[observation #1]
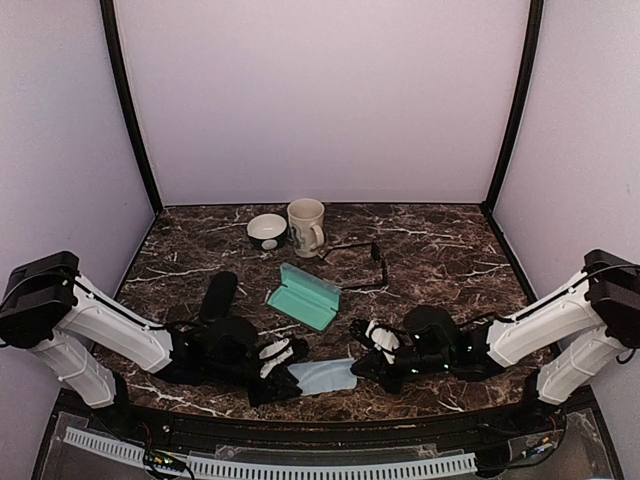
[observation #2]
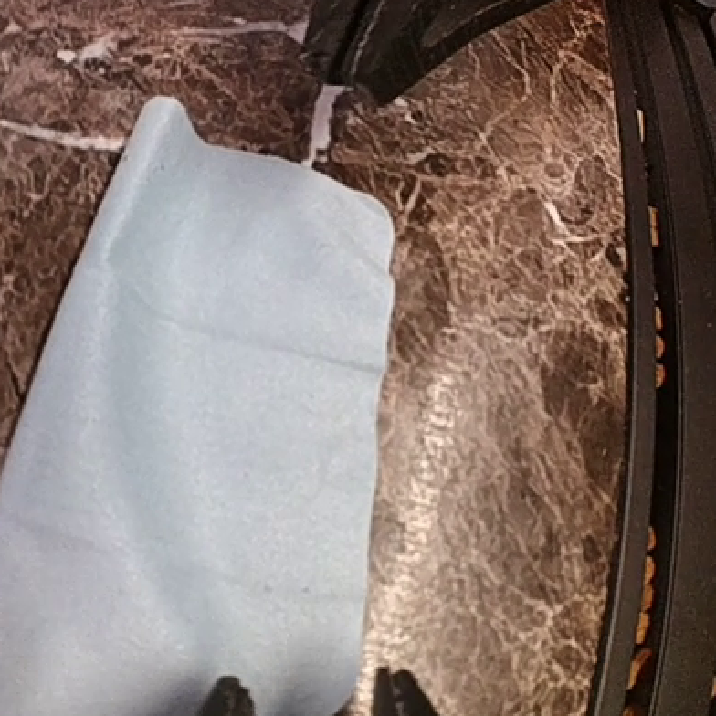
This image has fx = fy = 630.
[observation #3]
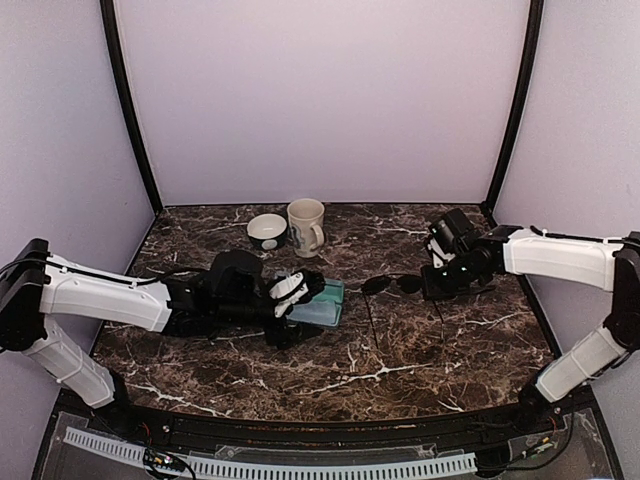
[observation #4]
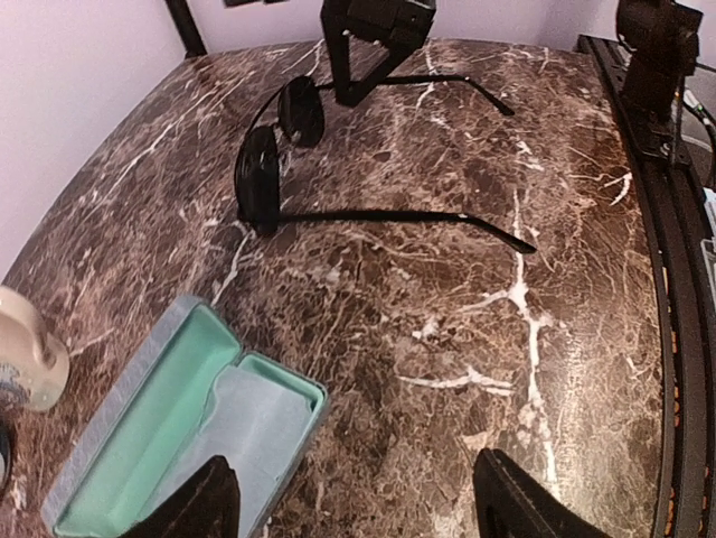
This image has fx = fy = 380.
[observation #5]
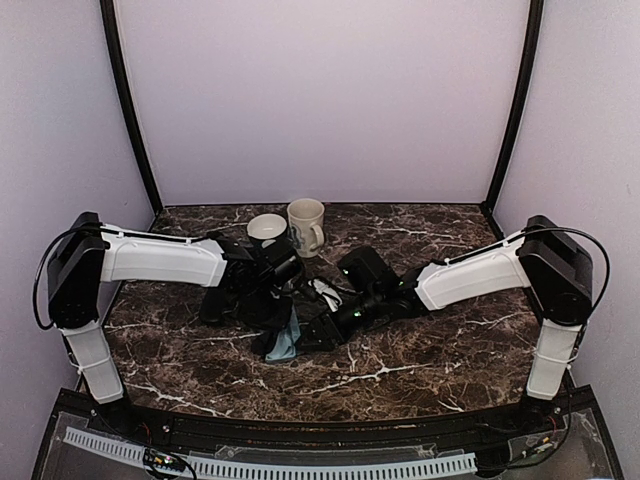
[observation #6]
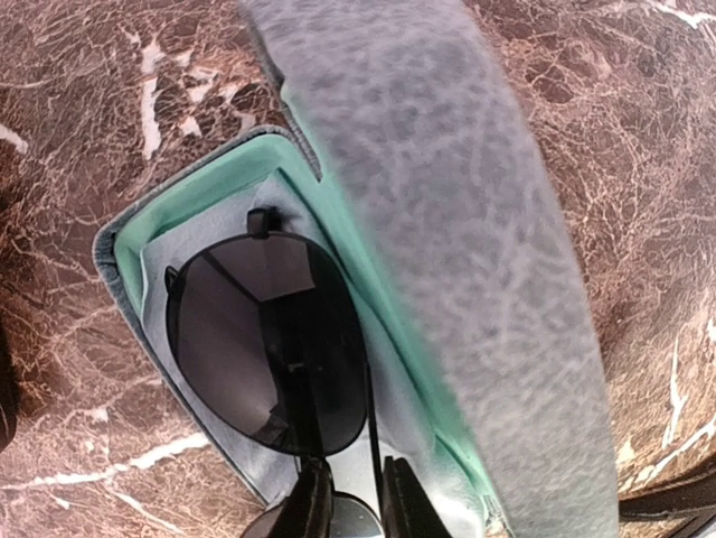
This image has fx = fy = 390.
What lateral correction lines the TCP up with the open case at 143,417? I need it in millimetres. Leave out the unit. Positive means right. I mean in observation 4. -112
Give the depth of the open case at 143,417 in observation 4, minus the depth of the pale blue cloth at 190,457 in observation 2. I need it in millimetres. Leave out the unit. 56
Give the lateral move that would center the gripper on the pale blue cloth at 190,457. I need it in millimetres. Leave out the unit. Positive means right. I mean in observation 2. -24
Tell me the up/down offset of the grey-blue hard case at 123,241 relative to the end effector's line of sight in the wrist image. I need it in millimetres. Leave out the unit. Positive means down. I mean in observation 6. -54
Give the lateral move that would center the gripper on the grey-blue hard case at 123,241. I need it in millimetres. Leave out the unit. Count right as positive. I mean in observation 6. -69
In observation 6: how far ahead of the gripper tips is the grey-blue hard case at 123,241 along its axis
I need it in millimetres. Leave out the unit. 31
